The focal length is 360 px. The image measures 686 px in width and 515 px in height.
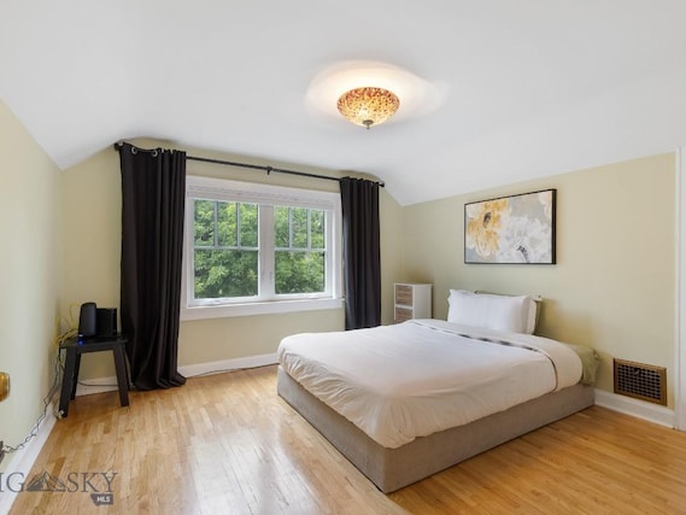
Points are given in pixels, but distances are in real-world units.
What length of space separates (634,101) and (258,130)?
2.83m

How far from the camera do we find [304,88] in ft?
7.81

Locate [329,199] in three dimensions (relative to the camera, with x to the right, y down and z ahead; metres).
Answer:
(-0.16, -0.72, 4.43)

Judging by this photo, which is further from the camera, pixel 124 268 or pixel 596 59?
pixel 124 268

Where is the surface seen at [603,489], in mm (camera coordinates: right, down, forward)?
(1335, 1186, 1773)

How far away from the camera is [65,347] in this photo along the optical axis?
276 cm

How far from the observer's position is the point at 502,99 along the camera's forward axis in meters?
2.46

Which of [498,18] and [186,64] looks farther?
[186,64]

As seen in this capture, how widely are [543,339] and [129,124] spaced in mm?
3755

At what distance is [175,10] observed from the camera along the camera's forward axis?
1.59 m

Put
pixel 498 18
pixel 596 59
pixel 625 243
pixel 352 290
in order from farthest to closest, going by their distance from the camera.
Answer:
1. pixel 352 290
2. pixel 625 243
3. pixel 596 59
4. pixel 498 18

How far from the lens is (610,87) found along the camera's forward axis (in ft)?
7.39

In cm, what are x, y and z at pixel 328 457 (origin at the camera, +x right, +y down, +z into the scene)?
(-8, 119, 213)

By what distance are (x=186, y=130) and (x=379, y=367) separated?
2.60 m

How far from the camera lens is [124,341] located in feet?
9.51

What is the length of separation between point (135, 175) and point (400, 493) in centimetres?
330

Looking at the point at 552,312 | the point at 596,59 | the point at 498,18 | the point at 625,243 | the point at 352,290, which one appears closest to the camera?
the point at 498,18

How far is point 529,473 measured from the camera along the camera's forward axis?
193cm

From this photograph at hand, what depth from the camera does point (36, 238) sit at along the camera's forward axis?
93.7 inches

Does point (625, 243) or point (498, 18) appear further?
point (625, 243)

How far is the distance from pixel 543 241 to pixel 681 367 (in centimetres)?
134

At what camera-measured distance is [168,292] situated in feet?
11.1

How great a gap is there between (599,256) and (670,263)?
0.47 meters
